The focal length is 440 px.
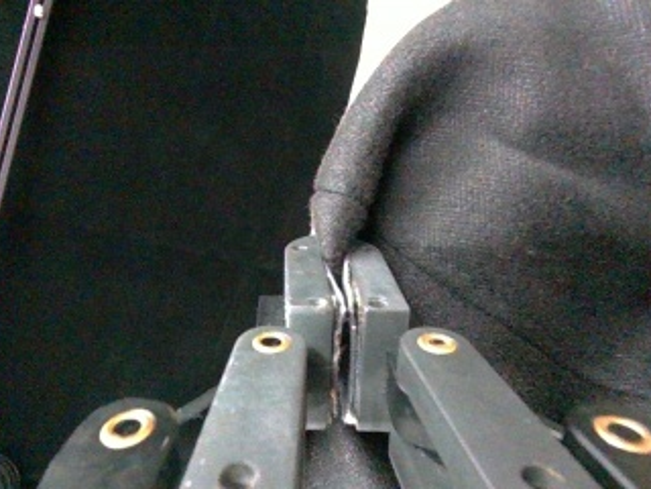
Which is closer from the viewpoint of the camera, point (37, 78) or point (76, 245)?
point (37, 78)

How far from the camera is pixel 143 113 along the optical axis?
40.83 inches

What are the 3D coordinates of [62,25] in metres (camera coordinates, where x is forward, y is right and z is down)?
(0.903, -0.567, -0.472)

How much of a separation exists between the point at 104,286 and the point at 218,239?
0.324 meters

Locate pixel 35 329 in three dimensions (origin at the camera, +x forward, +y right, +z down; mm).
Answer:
(1047, -725, 212)

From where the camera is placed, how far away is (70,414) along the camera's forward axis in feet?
3.811

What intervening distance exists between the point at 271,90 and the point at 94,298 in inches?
28.43

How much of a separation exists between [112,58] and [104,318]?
65.3cm

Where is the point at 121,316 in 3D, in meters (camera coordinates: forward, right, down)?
(1.155, -0.553, 0.196)

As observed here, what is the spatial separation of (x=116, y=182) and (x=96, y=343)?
1.445 ft

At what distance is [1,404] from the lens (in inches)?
41.58

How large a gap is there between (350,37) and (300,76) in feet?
0.634

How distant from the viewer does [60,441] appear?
3.837ft

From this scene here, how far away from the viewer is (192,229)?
1185mm

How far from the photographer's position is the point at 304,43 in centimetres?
119.5

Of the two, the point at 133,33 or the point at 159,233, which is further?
the point at 159,233

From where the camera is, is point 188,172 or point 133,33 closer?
point 133,33

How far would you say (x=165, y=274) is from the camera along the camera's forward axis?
1184mm

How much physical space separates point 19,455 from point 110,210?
716 mm

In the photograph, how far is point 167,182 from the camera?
1116 millimetres

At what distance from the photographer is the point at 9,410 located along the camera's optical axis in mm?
1073
